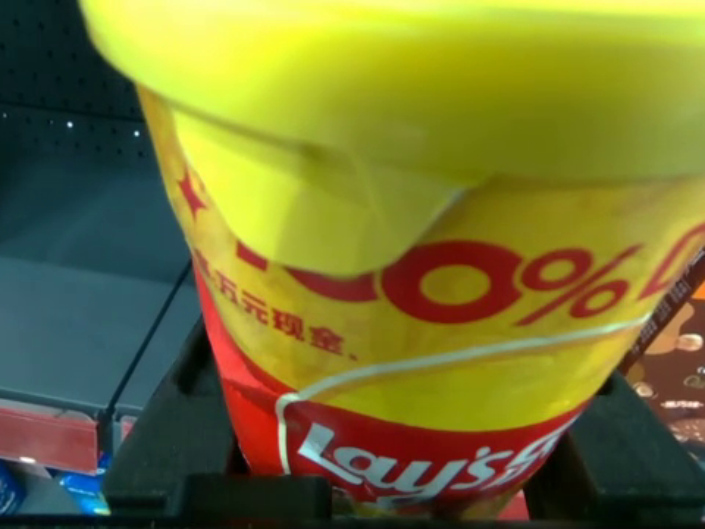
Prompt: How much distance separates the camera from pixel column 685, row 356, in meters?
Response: 0.245 m.

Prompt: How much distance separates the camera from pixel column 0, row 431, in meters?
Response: 0.309 m.

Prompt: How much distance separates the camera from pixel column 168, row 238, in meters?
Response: 0.412 m.

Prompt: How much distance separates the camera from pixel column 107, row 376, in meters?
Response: 0.318 m.

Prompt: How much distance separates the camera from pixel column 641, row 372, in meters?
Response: 0.259 m.

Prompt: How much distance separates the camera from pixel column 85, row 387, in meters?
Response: 0.311 m.

